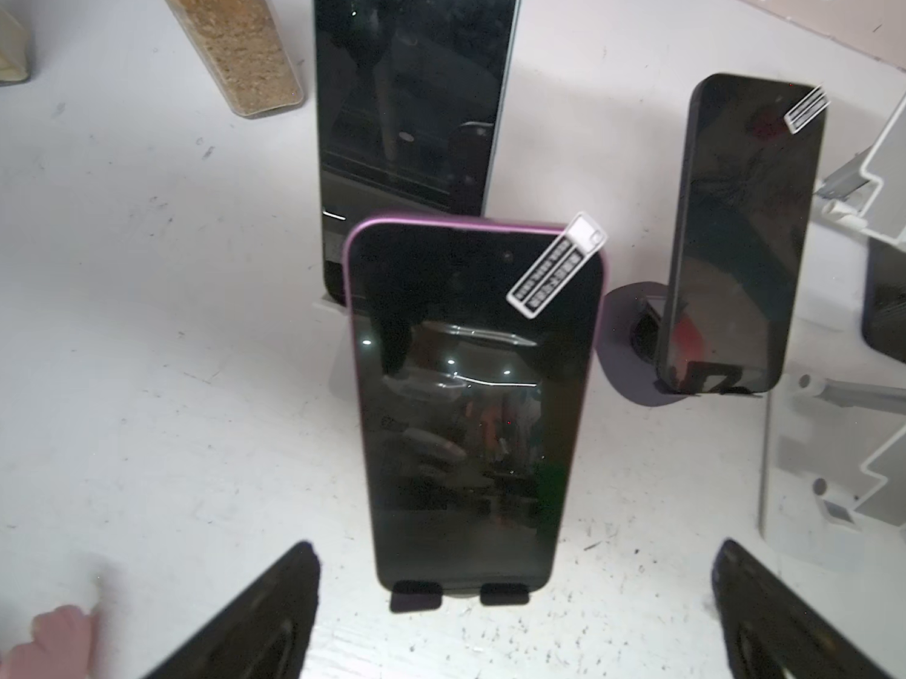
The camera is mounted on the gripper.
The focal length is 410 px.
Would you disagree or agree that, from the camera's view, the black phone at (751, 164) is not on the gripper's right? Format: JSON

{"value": "disagree"}

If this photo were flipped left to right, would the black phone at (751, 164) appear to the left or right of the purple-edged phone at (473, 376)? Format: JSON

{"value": "left"}

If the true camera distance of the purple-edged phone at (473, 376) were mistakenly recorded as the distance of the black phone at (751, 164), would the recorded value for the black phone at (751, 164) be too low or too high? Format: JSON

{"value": "too low"}

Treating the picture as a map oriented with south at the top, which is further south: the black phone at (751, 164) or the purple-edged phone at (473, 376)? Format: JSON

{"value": "the black phone"}

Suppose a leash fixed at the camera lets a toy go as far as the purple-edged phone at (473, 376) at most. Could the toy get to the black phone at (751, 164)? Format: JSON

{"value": "no"}

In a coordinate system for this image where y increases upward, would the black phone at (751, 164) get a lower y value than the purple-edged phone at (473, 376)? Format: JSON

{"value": "no"}

